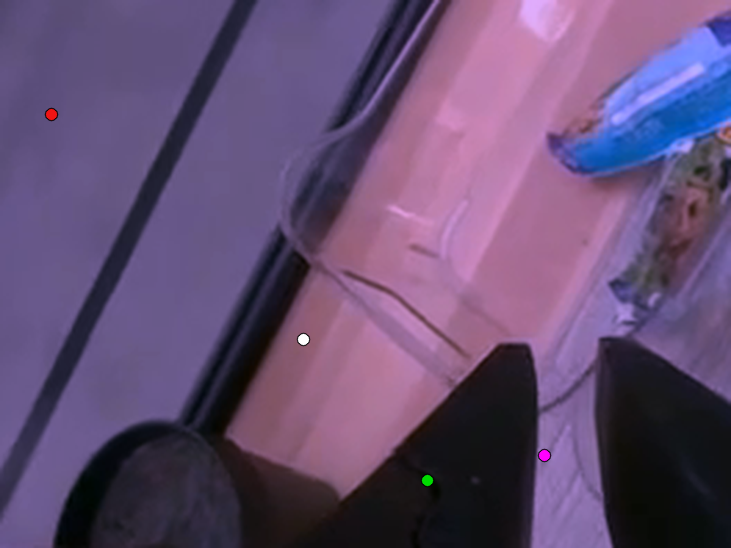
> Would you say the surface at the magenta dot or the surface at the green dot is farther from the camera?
the surface at the magenta dot
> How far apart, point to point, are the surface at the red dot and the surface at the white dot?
~196.5 centimeters
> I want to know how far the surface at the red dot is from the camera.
~227.3 centimeters
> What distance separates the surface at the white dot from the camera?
~50.2 centimeters
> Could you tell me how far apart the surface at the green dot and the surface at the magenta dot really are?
~34.5 centimeters
